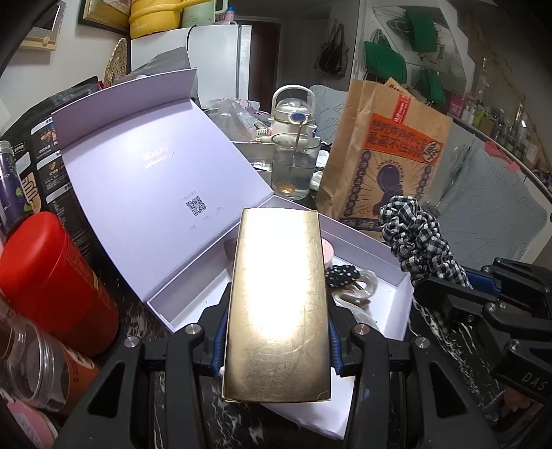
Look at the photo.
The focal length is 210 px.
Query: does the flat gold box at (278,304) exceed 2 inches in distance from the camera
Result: yes
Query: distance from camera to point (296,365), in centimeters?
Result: The depth is 7.5 centimeters.
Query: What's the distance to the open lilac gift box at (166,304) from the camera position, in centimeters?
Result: It's about 19.0 centimeters away.
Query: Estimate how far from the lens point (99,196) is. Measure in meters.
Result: The camera is 0.165 meters from point (99,196).
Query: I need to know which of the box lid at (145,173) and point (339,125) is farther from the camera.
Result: I'd go with point (339,125).
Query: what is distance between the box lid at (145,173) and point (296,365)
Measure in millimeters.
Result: Just about 238 millimeters.
